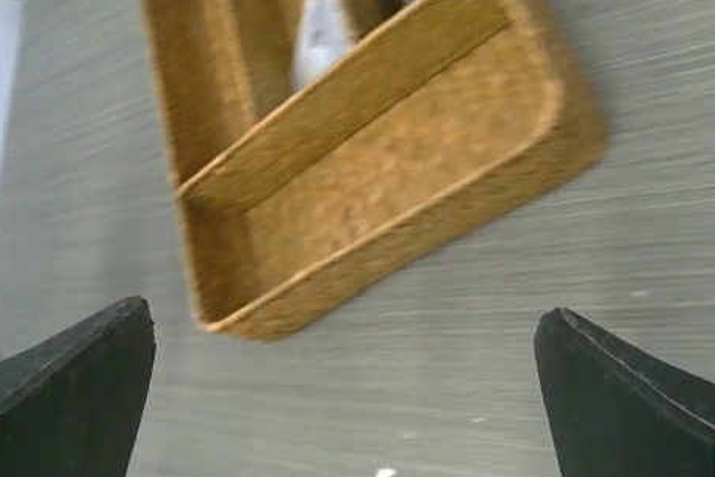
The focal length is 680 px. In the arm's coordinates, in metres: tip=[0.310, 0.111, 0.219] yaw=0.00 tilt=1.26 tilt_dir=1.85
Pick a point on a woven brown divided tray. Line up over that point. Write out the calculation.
Woven brown divided tray: at (332, 179)
Where the gripper would land: (649, 370)
Offset right in the picture ≈ -0.184 m
Offset up in the picture ≈ 0.131 m
Picture right, in the arm's axes = (cos(yaw), sin(yaw)) = (cos(0.00), sin(0.00)) = (1.000, 0.000)
Picture up, in the arm's axes = (-sin(yaw), cos(yaw)) = (0.000, 1.000)
Move = offset right × picture right + offset up × picture up = -0.184 × (1.000, 0.000) + 0.131 × (0.000, 1.000) = (-0.184, 0.131) m
Target = tip + move = (0.310, 0.111) + (-0.184, 0.131) = (0.126, 0.242) m
Distance to move = √((-0.184)² + 0.131²) = 0.226 m
Already lined up (within 0.02 m)? 0.226 ≥ 0.02, so no
